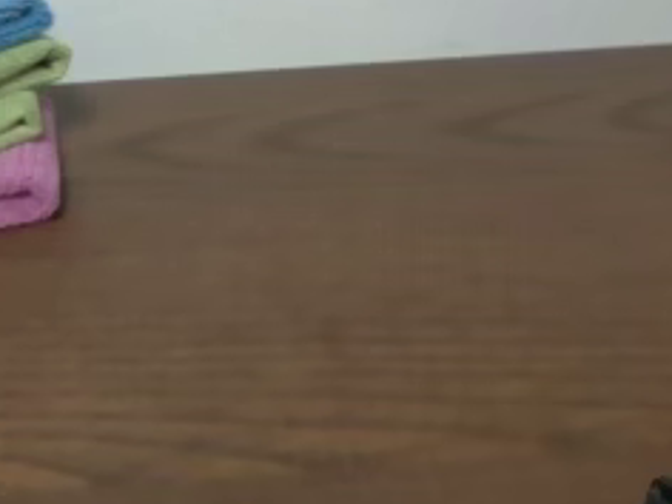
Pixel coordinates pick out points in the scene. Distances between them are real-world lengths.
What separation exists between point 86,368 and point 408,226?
0.175 meters

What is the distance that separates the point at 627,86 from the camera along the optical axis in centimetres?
60.7

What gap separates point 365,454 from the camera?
33.7cm

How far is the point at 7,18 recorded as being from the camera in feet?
1.509

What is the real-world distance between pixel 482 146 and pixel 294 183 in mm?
114

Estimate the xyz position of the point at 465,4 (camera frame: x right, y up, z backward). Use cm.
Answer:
(8.7, 17.2, -65.1)

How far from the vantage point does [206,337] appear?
38.9cm

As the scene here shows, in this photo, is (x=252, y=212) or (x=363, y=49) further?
(x=363, y=49)

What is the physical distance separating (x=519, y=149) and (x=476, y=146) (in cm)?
2.3

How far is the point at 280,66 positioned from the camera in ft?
2.147

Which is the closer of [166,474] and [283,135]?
[166,474]

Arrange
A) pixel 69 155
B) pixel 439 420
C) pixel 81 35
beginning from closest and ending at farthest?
pixel 439 420 → pixel 69 155 → pixel 81 35

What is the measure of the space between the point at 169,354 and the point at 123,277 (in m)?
0.061

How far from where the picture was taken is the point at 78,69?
2.078ft

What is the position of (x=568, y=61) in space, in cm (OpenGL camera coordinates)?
(15.3, 12.9, -64.4)

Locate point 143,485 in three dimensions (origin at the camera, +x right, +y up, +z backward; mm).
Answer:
(-67, -81, -321)

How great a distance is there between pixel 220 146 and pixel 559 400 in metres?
0.255

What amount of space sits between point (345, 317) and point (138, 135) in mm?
213

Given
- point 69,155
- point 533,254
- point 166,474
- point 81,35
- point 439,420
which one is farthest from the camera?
point 81,35

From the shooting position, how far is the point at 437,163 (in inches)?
20.35

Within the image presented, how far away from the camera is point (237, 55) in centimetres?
64.6

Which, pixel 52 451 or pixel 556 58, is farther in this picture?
pixel 556 58

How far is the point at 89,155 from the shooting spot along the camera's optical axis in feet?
1.720
